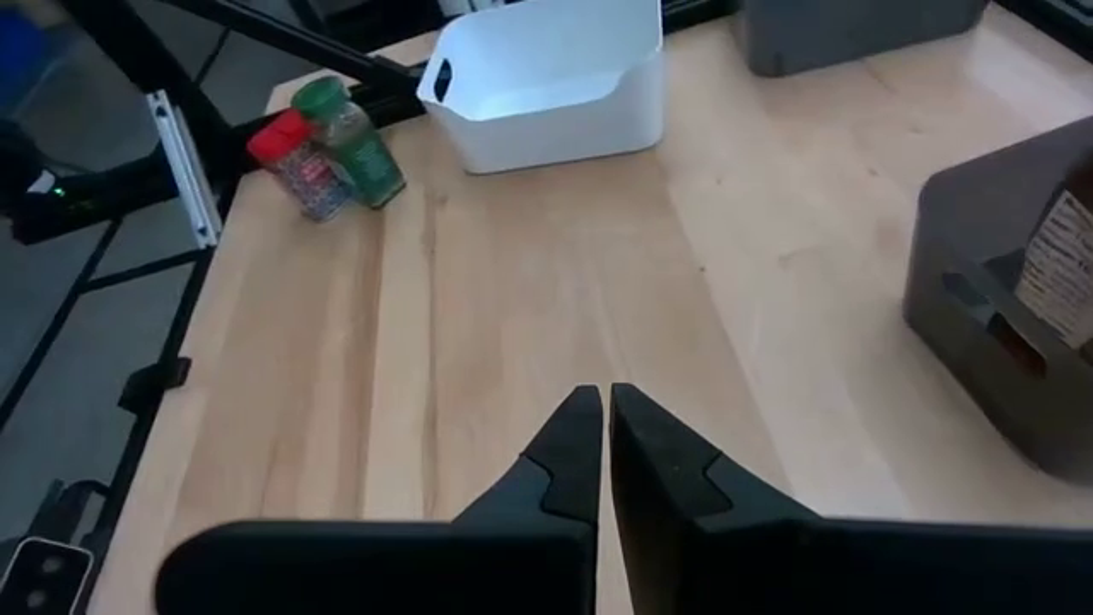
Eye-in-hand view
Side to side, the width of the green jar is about 0.045 m.
